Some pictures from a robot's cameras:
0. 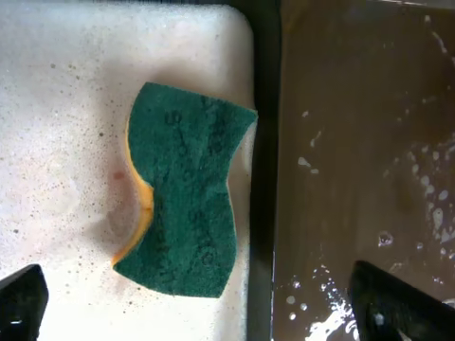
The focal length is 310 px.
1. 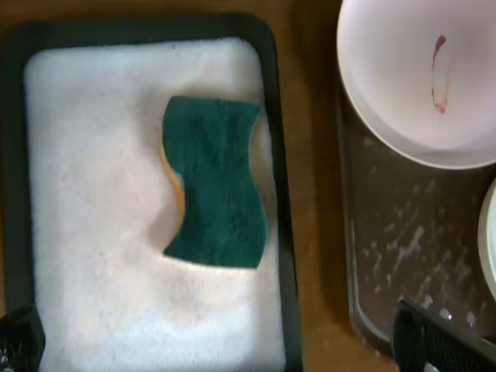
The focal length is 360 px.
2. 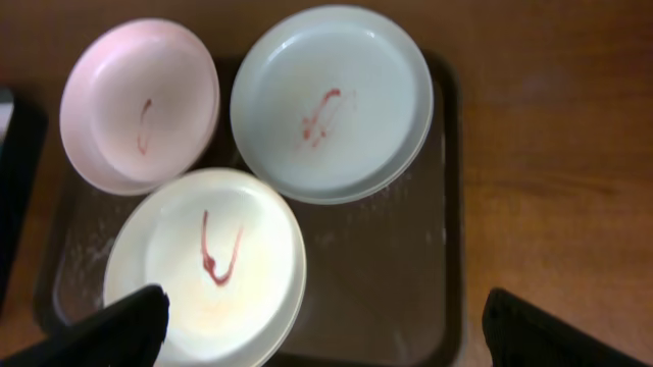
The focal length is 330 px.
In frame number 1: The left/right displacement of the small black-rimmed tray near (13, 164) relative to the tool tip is 5.9 inches to the left.
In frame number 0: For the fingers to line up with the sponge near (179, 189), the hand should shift 0.4 inches to the left.
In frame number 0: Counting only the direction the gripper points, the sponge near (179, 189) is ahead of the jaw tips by 3.2 inches.
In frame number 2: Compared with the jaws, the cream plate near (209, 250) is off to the left.
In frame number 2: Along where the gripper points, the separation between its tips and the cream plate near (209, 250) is 7.3 inches.
